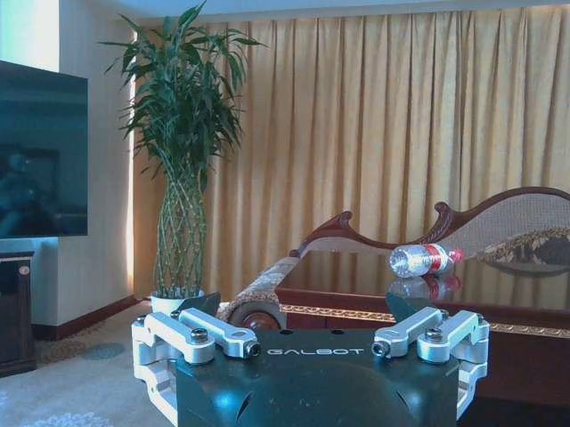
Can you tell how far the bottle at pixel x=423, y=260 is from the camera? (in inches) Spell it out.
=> Twenty-eight inches
